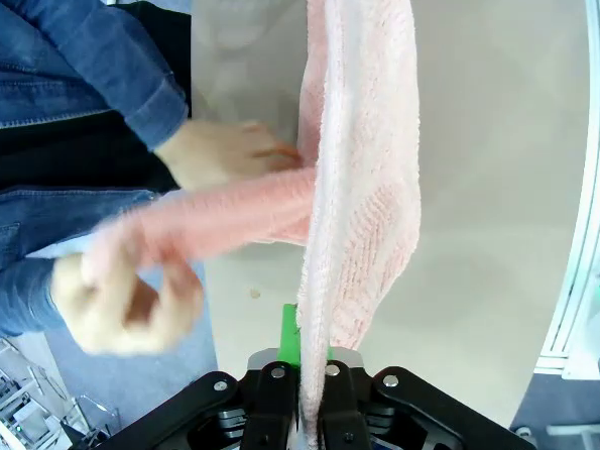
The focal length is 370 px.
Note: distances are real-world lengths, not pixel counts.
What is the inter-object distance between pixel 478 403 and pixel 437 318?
202mm

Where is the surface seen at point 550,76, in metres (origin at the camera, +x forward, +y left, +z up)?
(0.372, -0.327, 0.197)

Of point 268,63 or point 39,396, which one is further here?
point 39,396

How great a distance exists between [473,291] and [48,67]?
2.057 feet

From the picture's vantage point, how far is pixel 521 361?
49.4 centimetres

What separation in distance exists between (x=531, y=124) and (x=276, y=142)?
0.338m

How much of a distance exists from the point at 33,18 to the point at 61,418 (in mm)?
5007

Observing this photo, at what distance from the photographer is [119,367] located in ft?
8.005

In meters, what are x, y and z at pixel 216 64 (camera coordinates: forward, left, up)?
(0.527, 0.132, 0.252)

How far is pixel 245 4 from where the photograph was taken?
0.483 m

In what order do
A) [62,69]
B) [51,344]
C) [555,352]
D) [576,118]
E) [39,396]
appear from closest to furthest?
1. [62,69]
2. [576,118]
3. [555,352]
4. [51,344]
5. [39,396]

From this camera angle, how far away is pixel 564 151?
39.4cm

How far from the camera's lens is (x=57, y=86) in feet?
1.078

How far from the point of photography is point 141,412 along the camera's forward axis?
8.348 ft

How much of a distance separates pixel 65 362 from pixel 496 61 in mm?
3840

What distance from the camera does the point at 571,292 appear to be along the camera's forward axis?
56.3 centimetres

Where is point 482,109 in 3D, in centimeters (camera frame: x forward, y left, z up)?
(42.1, -23.8, 15.2)

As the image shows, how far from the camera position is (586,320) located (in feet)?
1.823

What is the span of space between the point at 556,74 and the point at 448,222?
0.855 ft

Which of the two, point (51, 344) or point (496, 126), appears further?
point (51, 344)

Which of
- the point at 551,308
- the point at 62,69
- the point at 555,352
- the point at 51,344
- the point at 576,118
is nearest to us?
the point at 62,69

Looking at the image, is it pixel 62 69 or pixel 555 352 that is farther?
pixel 555 352

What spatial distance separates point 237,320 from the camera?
0.659 metres
